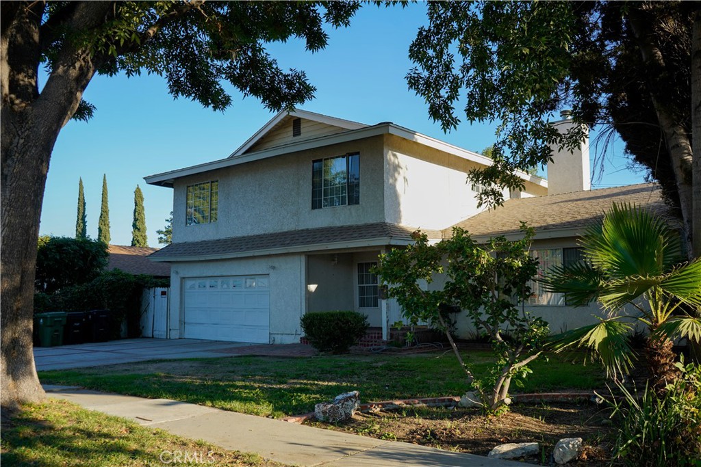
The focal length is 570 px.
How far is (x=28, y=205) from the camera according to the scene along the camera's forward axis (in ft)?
25.4

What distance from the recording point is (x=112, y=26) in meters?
8.34

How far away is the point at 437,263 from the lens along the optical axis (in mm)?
7949

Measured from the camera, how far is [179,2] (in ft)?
33.5

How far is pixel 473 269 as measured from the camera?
24.6 ft

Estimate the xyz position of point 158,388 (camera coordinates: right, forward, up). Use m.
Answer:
(-3.24, 9.64, -2.62)

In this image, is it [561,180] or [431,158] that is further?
[561,180]

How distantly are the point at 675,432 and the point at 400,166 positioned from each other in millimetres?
13261

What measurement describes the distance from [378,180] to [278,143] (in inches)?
201

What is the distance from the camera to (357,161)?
17.9 m

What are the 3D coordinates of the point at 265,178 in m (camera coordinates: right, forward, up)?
(-3.06, 20.52, 1.97)

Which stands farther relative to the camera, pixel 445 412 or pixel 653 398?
pixel 445 412

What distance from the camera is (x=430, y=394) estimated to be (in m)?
8.95

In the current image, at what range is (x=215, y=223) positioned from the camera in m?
22.0

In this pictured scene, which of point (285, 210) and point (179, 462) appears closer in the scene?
point (179, 462)

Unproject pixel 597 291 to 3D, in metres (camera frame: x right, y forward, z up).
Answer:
(2.89, 6.68, -0.68)

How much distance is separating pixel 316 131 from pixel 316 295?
5.60 m

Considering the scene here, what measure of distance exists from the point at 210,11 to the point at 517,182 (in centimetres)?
729

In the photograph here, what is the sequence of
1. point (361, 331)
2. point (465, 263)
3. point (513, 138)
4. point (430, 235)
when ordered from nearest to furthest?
point (465, 263) < point (513, 138) < point (361, 331) < point (430, 235)

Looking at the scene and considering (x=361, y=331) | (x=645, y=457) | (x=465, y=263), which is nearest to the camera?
(x=645, y=457)

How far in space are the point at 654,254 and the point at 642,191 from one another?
13.8m

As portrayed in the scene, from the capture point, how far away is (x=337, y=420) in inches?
289

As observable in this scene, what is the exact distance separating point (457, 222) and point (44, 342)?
49.5 ft
